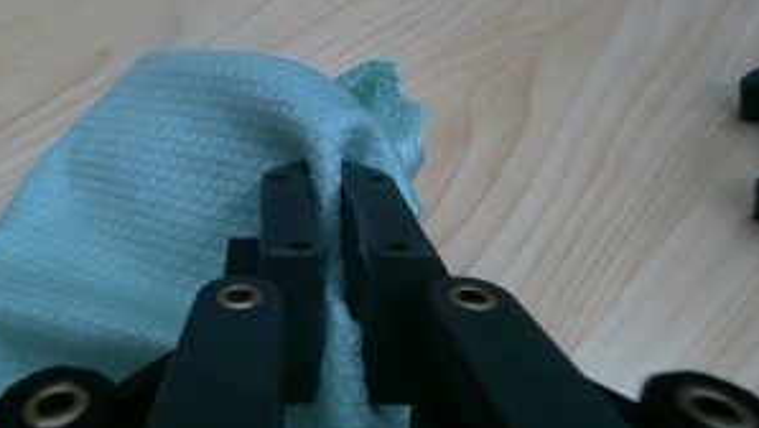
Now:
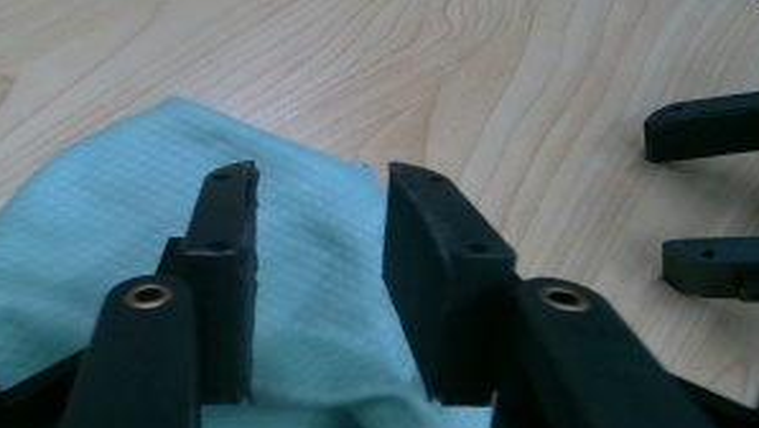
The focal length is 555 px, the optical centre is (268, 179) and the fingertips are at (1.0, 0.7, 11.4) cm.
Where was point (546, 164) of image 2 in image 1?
[641, 116]
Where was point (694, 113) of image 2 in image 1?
out of view
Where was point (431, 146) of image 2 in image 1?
[534, 95]
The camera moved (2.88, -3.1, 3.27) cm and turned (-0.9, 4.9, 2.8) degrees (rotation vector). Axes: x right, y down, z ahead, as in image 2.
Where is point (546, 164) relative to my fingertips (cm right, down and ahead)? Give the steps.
Same point in image 1: (641, 116)
Lens distortion: small
With the camera's turn undone = (641, 116) rotated by (0.9, -4.9, -2.8) degrees = (573, 94)
Disparity in y = 94 − 164 = -70 px
Pixels from centre = 94 − 179 = -85 px
Depth = (focal length × move down − pixels from centre × move ahead) / disparity = (555 × (-3.1) − (-85) × 3.27) / (-70) = (-1720.5 − (-277.95)) / (-70) = -1442.55 / (-70) = 20.6 cm
Right of the camera = (x − centre x) × depth / focal length = (546 − 268) × 20.6 / 555 = 10.3 cm
Down from the camera = (y − centre y) × depth / focal length = (164 − 179) × 20.6 / 555 = -0.6 cm
From the fingertips = (right, down, depth) − fingertips = (10.3, -0.6, 20.6) − (1.0, 0.7, 11.4) = (9.3, -1.3, 9.2) cm
Would the fingertips close on that exact spot? no
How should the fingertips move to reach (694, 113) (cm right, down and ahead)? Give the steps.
Same point in image 1: out of view, so can't triangulate
Estimated depth ≈ 20.0 cm
Right of the camera ≈ 15.5 cm
Down from the camera ≈ -2.4 cm
From the fingertips = (right, down, depth) − fingertips = (15.5, -2.4, 20.0) − (1.0, 0.7, 11.4) = (14.5, -3.1, 8.6) cm
Would the fingertips close on that exact spot? no
